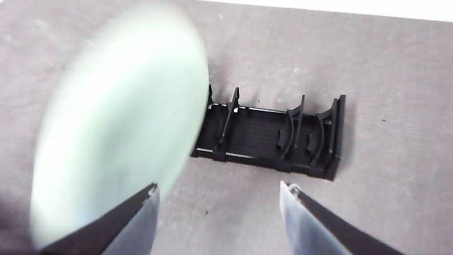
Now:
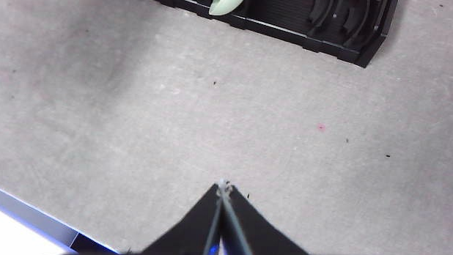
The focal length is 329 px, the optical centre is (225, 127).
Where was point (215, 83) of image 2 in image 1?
[207, 212]
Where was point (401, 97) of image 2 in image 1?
[370, 203]
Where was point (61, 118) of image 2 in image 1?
out of view
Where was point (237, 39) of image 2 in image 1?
[221, 171]
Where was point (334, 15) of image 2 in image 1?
[295, 145]
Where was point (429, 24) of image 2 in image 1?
[377, 137]
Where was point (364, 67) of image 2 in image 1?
[332, 180]
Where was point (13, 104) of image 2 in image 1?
out of view
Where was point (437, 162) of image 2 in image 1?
out of view
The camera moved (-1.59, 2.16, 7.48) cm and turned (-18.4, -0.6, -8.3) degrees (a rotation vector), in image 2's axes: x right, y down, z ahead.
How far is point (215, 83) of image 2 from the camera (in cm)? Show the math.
In image 1: (207, 212)
Lens distortion: small
Corrected for the turn = (207, 212) rotated by (18.4, 0.6, 8.3) degrees = (207, 102)
Shift in y = 102 - 83 = 19 px
Pixels from centre = 102 - 127 = -25 px
Depth = (focal length · move down - pixels from centre · move ahead) / shift = (329 · 2.16 - (-25) · 7.48) / 19 = (710.64 - (-187)) / 19 = 897.64 / 19 = 47.2 cm
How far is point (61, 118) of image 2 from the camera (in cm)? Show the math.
In image 1: out of view, so can't triangulate
Estimated depth ≈ 46.7 cm
